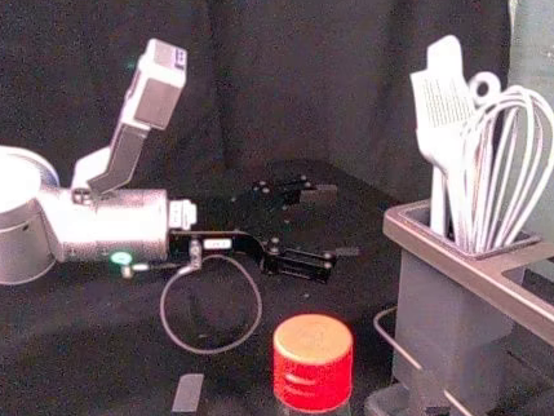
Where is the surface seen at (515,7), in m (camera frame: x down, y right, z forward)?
(-0.331, 0.393, 0.829)

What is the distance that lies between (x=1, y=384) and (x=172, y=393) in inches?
5.48

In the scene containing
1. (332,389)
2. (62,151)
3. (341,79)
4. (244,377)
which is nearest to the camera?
(332,389)

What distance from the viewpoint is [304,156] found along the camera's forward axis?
914 millimetres

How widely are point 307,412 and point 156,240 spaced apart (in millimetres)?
232

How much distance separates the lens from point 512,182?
918 mm

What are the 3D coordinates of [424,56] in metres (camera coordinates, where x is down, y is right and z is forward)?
(-0.259, 0.251, 0.863)

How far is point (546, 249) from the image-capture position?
26.7cm

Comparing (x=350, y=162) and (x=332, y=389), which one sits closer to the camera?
(x=332, y=389)

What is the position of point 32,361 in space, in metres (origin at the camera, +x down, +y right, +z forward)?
(0.130, -0.207, 0.429)

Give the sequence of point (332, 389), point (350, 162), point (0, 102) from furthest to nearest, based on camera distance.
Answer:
point (350, 162) > point (0, 102) > point (332, 389)

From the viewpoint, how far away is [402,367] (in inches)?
13.03

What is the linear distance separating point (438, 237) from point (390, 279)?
0.277m

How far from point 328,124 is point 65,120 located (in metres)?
0.432

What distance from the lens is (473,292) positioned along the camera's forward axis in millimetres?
271

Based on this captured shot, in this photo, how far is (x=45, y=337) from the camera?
45.8 cm

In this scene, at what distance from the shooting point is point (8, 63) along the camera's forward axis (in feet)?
2.297

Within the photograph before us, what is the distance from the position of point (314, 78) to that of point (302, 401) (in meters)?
0.728

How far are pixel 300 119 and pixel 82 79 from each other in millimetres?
356

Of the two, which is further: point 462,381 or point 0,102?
point 0,102

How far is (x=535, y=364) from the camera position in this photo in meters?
0.428

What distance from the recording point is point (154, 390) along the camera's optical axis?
397 millimetres

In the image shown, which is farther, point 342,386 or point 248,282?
point 248,282
